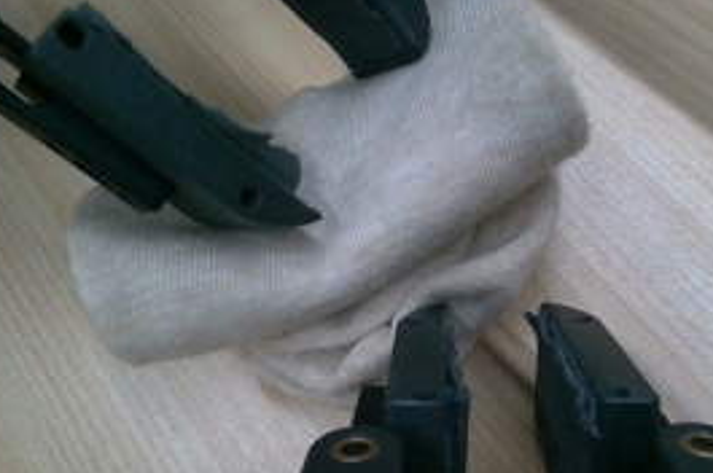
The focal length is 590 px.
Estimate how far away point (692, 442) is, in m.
0.07
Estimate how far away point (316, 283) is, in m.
0.10
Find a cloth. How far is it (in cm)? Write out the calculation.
Position in the image: (429, 143)
Endpoints: (129, 360), (575, 93)
Apparent size = sqrt((575 - 129)**2 + (360 - 93)**2) = 520 px
Actual size ~ 8.3 cm
Depth = focal length * actual size / apparent size = 590 * 8.3 / 520 = 9.4 cm
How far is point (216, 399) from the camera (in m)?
0.12
